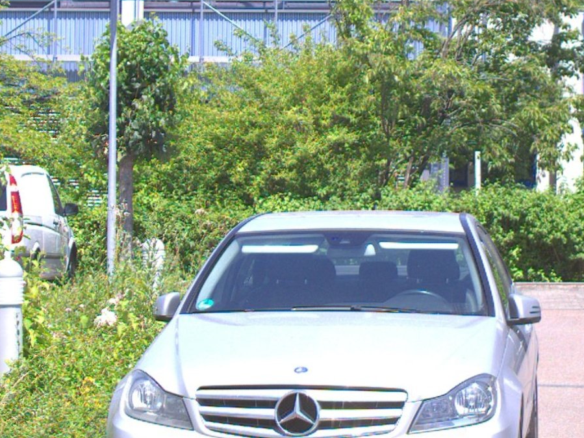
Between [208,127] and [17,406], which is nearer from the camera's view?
[17,406]

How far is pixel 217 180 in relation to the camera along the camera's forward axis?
3595 centimetres

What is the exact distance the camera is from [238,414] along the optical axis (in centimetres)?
907

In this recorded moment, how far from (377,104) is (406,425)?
26.5m

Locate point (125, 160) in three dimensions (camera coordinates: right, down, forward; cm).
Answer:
(-236, -81, 3138)

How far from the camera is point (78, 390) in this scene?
11.1 m

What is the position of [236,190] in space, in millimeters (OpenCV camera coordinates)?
(-922, -465, 36567)

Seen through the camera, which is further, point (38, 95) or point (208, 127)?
point (38, 95)

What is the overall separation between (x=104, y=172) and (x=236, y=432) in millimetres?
27439

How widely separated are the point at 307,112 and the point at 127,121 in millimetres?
4480

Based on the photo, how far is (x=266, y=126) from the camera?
35.4 m

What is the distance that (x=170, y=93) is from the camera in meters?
31.3

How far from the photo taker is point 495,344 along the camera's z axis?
974 centimetres

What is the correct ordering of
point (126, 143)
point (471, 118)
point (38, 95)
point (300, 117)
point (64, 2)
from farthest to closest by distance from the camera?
point (64, 2), point (38, 95), point (471, 118), point (300, 117), point (126, 143)

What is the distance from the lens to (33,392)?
10751 mm

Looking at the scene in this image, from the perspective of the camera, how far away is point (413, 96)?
1354 inches

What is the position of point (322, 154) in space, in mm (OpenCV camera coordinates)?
(466, -985, 34346)

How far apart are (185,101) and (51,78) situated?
8282mm

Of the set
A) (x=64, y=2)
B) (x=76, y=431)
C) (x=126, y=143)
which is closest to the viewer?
(x=76, y=431)

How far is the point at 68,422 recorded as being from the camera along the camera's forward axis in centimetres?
995

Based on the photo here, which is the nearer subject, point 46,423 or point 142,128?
point 46,423

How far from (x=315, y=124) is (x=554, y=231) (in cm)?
431

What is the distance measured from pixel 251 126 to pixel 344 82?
5.52 feet
